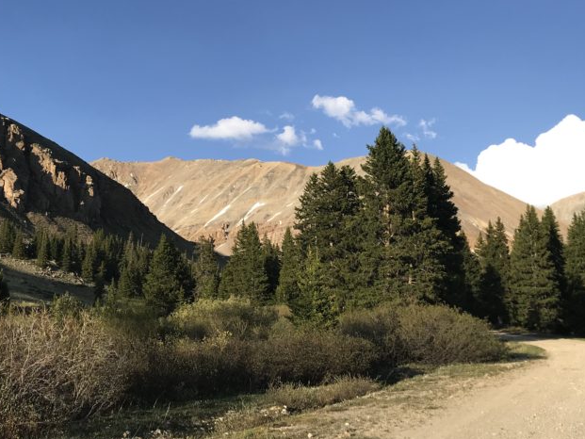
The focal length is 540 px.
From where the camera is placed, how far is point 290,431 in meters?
11.3

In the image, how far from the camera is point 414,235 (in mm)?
33411

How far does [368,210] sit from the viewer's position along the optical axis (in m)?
35.7

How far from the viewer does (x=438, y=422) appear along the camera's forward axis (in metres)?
11.9

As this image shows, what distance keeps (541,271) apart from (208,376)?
39.4 metres

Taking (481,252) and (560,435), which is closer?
(560,435)

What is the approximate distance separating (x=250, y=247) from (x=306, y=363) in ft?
138

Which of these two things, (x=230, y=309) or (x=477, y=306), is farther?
(x=477, y=306)

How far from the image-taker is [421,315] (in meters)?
24.6

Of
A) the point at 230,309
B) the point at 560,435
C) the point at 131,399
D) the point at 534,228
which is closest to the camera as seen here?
the point at 560,435

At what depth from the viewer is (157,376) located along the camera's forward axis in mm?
16481

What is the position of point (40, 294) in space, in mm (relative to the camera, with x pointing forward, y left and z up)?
(71542, 33310, -9915)

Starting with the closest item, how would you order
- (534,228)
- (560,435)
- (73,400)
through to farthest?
1. (560,435)
2. (73,400)
3. (534,228)

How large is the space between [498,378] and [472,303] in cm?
3791

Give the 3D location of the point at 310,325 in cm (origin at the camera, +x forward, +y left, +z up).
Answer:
(2871, -95, -560)

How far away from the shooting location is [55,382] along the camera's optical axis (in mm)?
12141

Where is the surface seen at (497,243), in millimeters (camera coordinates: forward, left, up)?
(65270, -24643, -2909)

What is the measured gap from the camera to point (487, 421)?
1194cm

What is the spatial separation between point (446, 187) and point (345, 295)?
12.6 m

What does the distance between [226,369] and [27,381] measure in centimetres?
737

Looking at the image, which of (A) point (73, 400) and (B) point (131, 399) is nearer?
(A) point (73, 400)

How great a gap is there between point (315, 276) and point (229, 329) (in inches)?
372

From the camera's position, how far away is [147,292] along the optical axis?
55.3 m
